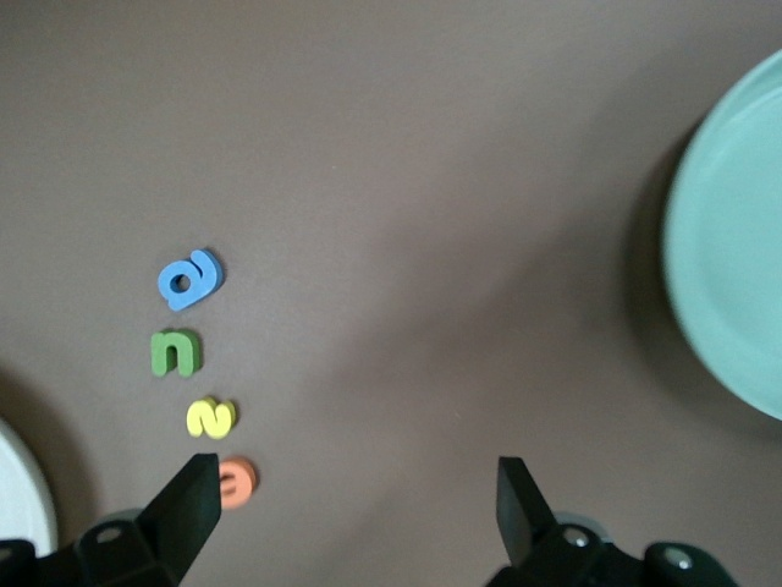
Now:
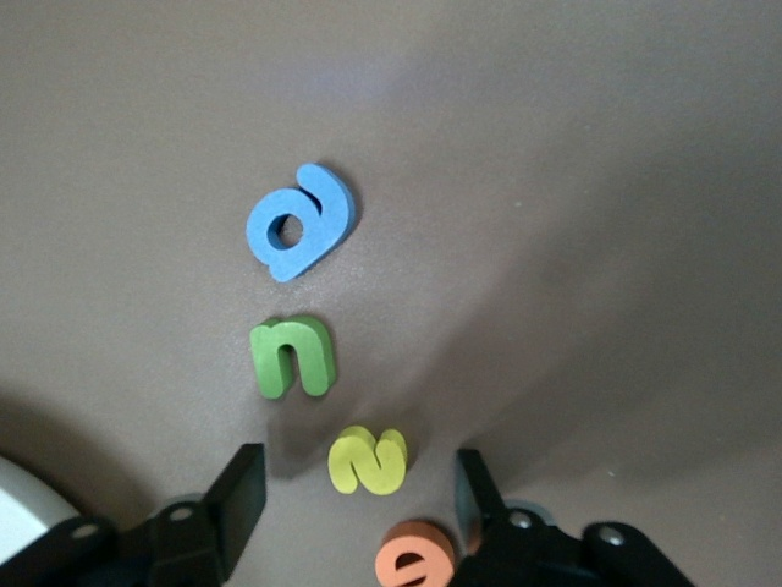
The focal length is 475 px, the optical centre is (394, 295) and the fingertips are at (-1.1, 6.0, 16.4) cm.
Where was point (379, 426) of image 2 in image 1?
[220, 397]
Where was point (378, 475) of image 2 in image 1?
[215, 426]
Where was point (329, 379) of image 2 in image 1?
[194, 369]
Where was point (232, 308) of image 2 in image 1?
[143, 321]
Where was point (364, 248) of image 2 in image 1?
[225, 298]
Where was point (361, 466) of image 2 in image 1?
[206, 420]
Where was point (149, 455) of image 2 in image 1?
[72, 404]
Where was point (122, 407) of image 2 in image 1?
[60, 373]
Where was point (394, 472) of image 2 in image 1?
[224, 426]
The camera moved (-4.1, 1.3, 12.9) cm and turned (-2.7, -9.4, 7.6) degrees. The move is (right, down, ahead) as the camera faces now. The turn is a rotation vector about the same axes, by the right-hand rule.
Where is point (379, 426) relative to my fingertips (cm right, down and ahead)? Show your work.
Match in image 1: (220, 397)
Lens distortion: small
With the camera's turn undone = (220, 397) rotated by (2.7, 9.4, -7.6) degrees = (318, 386)
Parallax in x = 318 - 379 = -61 px
Pixels from centre = 318 - 394 = -76 px
Depth = (focal length × move right - pixels from centre × move ahead) / parallax = (475 × (-4.1) - (-76) × 12.9) / (-61) = (-1947.5 - (-980.4)) / (-61) = -967.1 / (-61) = 15.9 cm
Right of the camera = (x - centre x) × depth / focal length = (379 - 394) × 15.9 / 475 = -0.5 cm
Down from the camera = (y - centre y) × depth / focal length = (426 - 295) × 15.9 / 475 = 4.4 cm
Offset = (right, down, depth) - fingertips = (-0.5, 4.4, 15.9) - (-1.1, 6.0, 16.4) = (0.6, -1.6, -0.5) cm
Would closing now pinch that exact spot? maybe
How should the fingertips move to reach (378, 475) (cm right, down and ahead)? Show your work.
Match in image 1: (215, 426)
Lens distortion: small
With the camera's turn undone = (215, 426) rotated by (2.7, 9.4, -7.6) degrees = (317, 413)
Parallax in y = 413 - 475 = -62 px
Pixels from centre = 413 - 295 = 118 px
Depth = (focal length × move down - pixels from centre × move ahead) / parallax = (475 × 1.3 - 118 × 12.9) / (-62) = (617.5 - 1522.2) / (-62) = -904.7 / (-62) = 14.6 cm
Right of the camera = (x - centre x) × depth / focal length = (378 - 394) × 14.6 / 475 = -0.5 cm
Down from the camera = (y - centre y) × depth / focal length = (475 - 295) × 14.6 / 475 = 5.5 cm
Offset = (right, down, depth) - fingertips = (-0.5, 5.5, 14.6) - (-1.1, 6.0, 16.4) = (0.6, -0.5, -1.8) cm
Would closing now pinch that exact spot? yes
